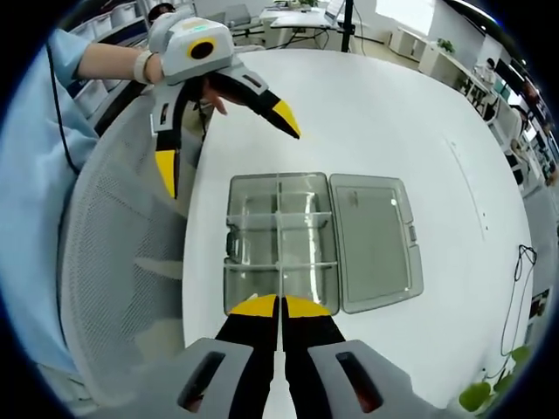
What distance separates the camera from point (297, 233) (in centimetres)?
23.3

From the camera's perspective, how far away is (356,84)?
36.9 centimetres

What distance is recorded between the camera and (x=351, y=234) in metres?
0.201

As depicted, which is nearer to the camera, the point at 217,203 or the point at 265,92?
the point at 265,92

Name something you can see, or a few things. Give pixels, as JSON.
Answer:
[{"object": "mesh chair", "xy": [123, 263]}]

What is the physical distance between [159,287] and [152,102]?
29.8 cm

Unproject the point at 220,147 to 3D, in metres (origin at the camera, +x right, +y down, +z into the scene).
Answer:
(-0.104, -0.117, 0.297)

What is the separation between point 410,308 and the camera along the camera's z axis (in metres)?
0.184

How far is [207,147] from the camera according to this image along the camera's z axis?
30.0 centimetres

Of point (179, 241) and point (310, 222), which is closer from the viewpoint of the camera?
point (310, 222)

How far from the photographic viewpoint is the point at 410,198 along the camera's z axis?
0.801ft

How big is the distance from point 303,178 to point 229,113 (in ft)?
0.795

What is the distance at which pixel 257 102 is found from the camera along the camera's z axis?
0.583 feet

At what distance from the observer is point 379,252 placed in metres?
0.194

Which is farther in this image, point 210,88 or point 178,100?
point 210,88

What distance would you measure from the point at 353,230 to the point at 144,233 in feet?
0.998

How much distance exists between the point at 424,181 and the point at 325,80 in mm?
338

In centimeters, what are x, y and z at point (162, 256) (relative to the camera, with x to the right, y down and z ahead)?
(-19.9, 7.2, 26.3)
